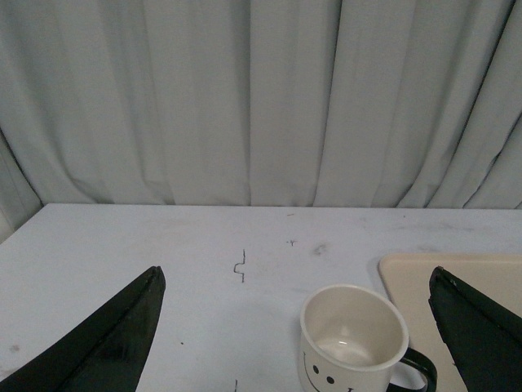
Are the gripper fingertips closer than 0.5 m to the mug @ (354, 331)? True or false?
True
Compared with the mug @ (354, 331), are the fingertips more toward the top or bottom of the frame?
Top
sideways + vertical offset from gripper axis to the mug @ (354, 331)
0.097 m to the right; 0.242 m down
